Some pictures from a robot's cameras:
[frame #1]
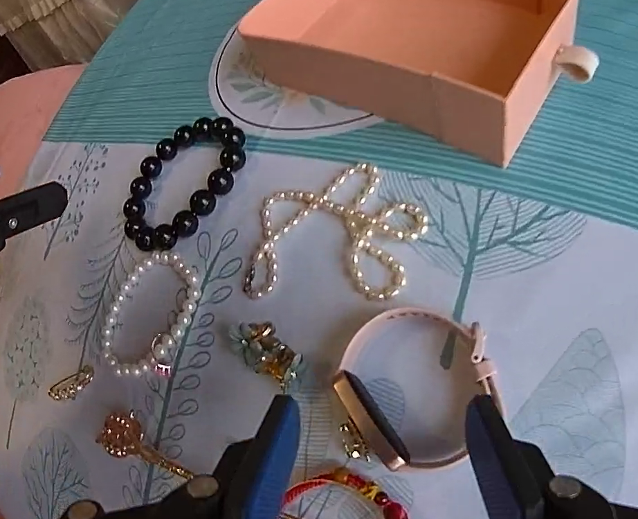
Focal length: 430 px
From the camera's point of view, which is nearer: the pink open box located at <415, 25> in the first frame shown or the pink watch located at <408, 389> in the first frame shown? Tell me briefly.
Pretty sure it's the pink watch.

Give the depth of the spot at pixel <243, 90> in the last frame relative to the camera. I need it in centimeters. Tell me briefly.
I'd estimate 27.4 centimeters.

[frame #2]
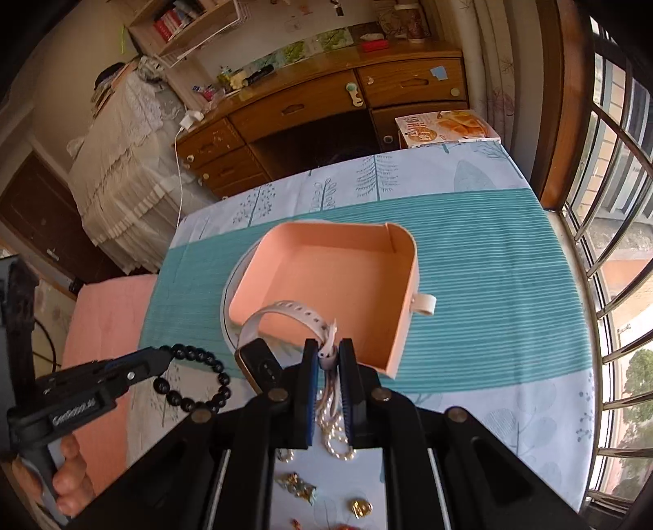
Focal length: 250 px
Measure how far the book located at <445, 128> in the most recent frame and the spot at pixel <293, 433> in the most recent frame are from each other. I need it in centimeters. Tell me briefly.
Looks like 66.6 centimeters.

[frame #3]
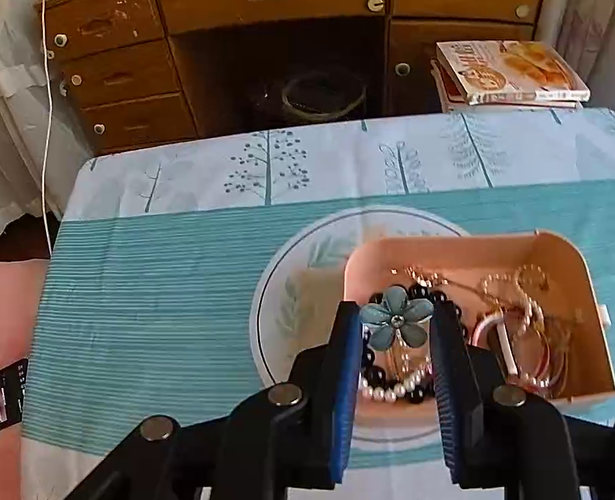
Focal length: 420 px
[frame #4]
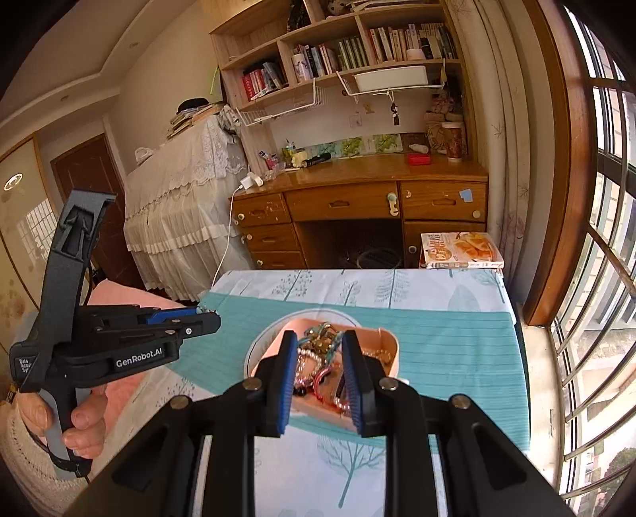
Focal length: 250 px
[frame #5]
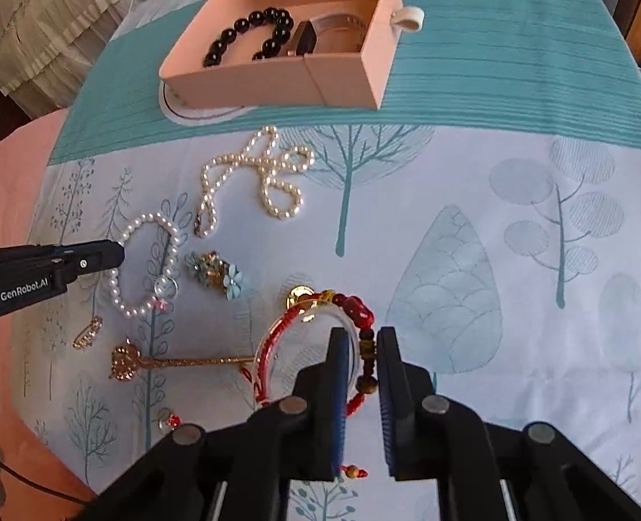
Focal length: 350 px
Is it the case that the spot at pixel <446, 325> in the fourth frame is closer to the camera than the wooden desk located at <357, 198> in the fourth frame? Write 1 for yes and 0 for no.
1

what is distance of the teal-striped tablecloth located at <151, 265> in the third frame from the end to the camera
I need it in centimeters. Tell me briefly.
36.9 centimeters from the camera.

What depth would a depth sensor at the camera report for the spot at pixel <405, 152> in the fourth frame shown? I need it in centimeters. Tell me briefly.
It's about 115.7 centimeters away.

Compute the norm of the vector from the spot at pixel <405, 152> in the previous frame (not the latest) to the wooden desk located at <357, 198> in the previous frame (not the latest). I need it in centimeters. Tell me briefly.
Around 55.7 centimeters.

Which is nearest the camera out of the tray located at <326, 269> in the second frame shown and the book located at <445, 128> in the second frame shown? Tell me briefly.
It's the tray.

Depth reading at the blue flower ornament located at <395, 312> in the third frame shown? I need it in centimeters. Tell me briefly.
Maybe 12.7 centimeters.

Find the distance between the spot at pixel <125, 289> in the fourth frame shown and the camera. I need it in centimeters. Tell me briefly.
It's roughly 108.8 centimeters from the lens.

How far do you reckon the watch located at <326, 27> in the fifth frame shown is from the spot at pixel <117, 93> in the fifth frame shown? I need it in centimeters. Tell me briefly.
My estimate is 27.5 centimeters.

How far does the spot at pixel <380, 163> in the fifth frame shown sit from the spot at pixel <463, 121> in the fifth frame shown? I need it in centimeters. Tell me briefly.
~5.8 centimeters

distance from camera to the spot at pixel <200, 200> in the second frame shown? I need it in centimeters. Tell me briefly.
About 113.2 centimeters.

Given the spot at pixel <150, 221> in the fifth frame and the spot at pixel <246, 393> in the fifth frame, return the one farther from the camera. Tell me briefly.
The spot at pixel <150, 221> in the fifth frame.

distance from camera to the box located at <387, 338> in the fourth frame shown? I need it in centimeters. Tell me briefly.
Roughly 31.1 centimeters.

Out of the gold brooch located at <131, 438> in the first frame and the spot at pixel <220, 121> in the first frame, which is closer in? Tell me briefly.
The gold brooch located at <131, 438> in the first frame is nearer.

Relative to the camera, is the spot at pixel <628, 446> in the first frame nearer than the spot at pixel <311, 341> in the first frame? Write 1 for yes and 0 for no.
1

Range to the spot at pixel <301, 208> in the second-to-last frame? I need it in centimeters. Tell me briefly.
Maybe 103.9 centimeters.

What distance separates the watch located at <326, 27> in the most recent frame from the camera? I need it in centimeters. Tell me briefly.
Depth: 22.8 centimeters.

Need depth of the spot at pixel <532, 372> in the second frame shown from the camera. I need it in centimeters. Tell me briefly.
Depth: 15.4 centimeters.

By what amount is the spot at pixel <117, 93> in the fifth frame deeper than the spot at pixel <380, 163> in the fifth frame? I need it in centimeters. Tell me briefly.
I'd say 13.9 centimeters.

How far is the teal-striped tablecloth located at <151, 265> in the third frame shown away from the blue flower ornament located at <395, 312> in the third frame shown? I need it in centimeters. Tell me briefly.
29.6 centimeters

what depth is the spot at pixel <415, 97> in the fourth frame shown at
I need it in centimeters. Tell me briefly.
Approximately 93.6 centimeters.

